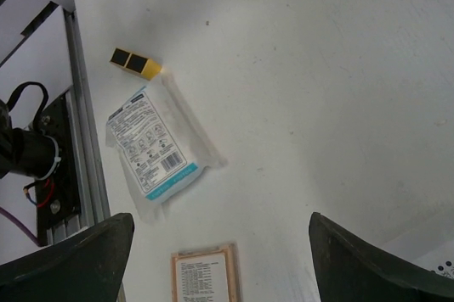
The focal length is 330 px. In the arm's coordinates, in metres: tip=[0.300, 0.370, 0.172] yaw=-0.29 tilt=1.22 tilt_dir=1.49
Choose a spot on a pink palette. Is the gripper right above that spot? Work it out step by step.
Pink palette: pixel (206, 284)
Where the gripper would land: (316, 249)
Error right in the picture ≈ -0.104 m
Error up in the picture ≈ -0.029 m
Picture right, in the arm's axes = (cos(yaw), sin(yaw)) = (cos(-0.29), sin(-0.29)) = (0.958, -0.286)
Picture up, in the arm's axes = (-sin(yaw), cos(yaw)) = (0.286, 0.958)
Move = error right × picture right + error up × picture up = -0.104 × (0.958, -0.286) + (-0.029) × (0.286, 0.958) = (-0.108, 0.002) m
Goal = tip + move = (0.300, 0.370) + (-0.108, 0.002) = (0.192, 0.372) m
Distance to move = √((-0.108)² + 0.002²) = 0.108 m
Lined up (within 0.02 m)? 0.108 ≥ 0.02, so no
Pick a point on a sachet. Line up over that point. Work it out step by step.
Sachet: pixel (151, 146)
Where the gripper would land: (316, 249)
Error right in the picture ≈ -0.149 m
Error up in the picture ≈ 0.105 m
Picture right, in the arm's axes = (cos(yaw), sin(yaw)) = (cos(-0.29), sin(-0.29)) = (0.958, -0.286)
Picture up, in the arm's axes = (-sin(yaw), cos(yaw)) = (0.286, 0.958)
Move = error right × picture right + error up × picture up = -0.149 × (0.958, -0.286) + 0.105 × (0.286, 0.958) = (-0.113, 0.143) m
Goal = tip + move = (0.300, 0.370) + (-0.113, 0.143) = (0.187, 0.513) m
Distance to move = √((-0.113)² + 0.143²) = 0.182 m
Lined up to begin with (within 0.02 m)? 0.182 ≥ 0.02, so no
